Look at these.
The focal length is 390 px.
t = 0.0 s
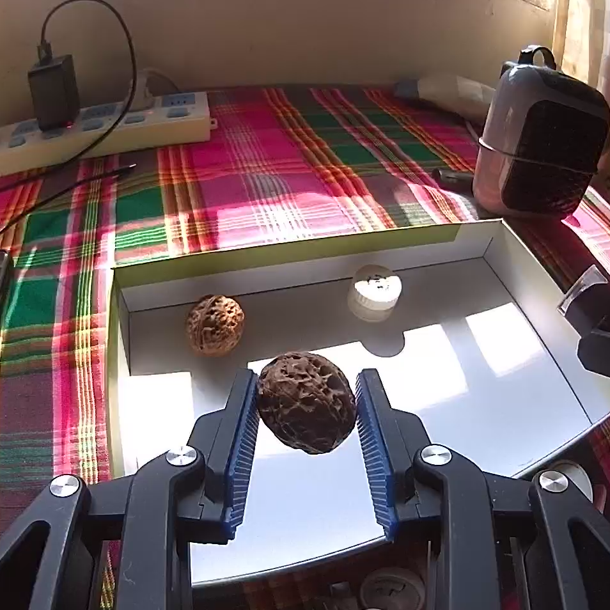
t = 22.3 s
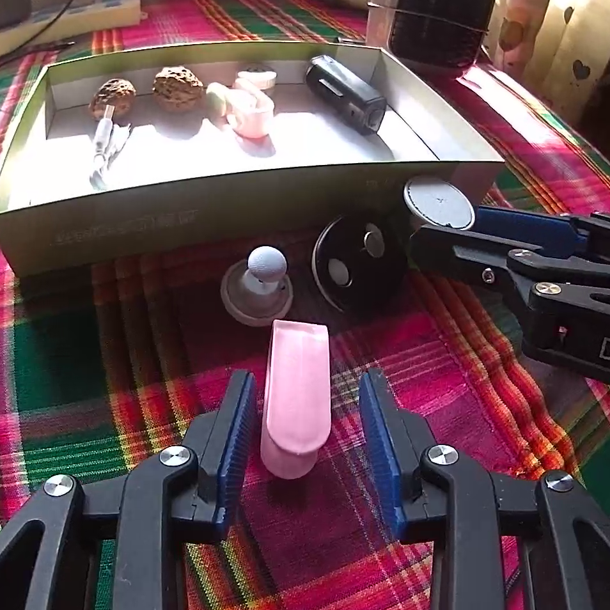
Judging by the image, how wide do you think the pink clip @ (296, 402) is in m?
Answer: roughly 0.018 metres
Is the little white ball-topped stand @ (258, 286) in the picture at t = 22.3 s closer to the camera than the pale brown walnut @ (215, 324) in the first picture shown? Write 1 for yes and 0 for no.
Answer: 1
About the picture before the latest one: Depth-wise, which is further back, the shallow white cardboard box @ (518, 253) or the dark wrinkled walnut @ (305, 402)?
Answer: the shallow white cardboard box
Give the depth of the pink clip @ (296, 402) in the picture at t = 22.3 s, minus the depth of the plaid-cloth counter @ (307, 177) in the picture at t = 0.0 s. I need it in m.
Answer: -0.210 metres
